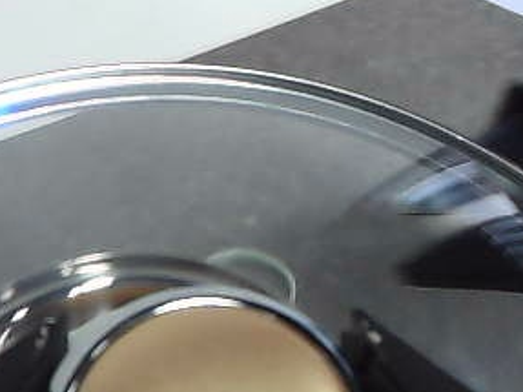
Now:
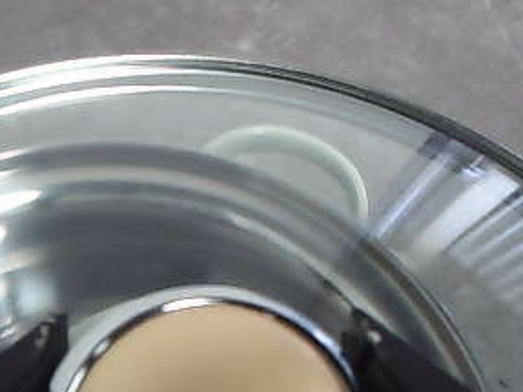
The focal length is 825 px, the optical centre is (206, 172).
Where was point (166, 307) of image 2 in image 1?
moved
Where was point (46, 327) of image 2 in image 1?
on the gripper
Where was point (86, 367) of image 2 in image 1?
moved
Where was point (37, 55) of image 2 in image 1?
[107, 226]
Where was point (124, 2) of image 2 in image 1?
[169, 192]
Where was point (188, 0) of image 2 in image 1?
[213, 191]
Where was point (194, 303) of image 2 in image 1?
moved
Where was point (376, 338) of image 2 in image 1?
on the gripper
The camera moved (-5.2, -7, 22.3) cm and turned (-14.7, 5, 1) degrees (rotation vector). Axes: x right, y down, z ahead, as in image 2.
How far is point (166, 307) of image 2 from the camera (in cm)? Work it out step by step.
In image 1: it moved, so can't triangulate
Depth by eye ≈ 10.8 cm
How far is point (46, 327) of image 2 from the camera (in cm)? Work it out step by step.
In image 1: it moves with the camera, so can't triangulate
Depth by eye ≈ 12.2 cm
